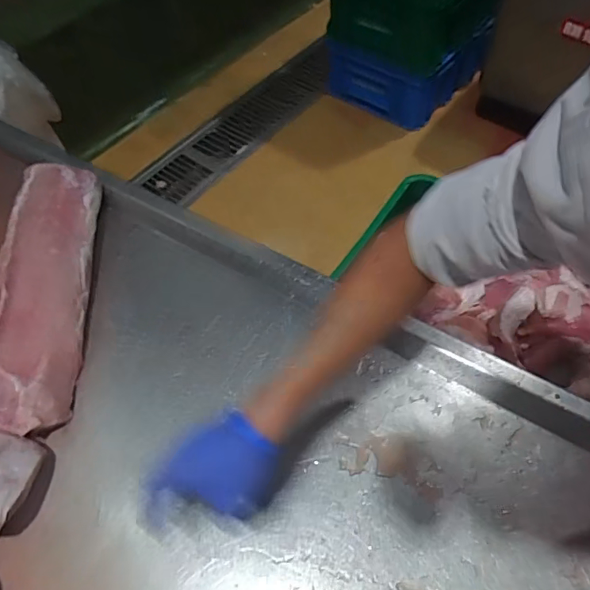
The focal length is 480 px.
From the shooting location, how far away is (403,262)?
456 mm

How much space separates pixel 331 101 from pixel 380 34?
0.353 m

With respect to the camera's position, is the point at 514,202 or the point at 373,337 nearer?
the point at 514,202

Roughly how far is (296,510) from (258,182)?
5.550ft

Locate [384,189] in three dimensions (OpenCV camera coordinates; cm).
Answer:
(41.5, -47.9, 221.6)

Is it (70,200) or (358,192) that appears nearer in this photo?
(70,200)

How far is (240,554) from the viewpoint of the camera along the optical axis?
1.677 feet

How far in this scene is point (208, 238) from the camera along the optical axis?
0.761 metres

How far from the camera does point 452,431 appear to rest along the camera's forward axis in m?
0.565

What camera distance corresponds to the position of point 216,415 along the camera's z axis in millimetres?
606

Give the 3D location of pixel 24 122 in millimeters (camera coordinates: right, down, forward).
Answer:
(-668, -424, 1297)

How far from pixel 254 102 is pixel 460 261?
2202mm

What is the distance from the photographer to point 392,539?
19.81 inches

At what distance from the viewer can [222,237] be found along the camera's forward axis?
2.475 feet

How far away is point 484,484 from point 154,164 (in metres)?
2.015

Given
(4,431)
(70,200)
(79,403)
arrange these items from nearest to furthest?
(4,431), (79,403), (70,200)

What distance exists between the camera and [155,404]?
2.098 feet

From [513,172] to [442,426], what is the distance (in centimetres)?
34.9

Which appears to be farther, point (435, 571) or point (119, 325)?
point (119, 325)

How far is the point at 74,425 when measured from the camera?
62.5 cm

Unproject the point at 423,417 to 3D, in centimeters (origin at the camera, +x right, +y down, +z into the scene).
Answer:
(16.2, 15.4, 57.9)

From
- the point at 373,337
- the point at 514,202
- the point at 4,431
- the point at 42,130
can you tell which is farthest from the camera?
the point at 42,130

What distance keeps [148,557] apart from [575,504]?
483 millimetres
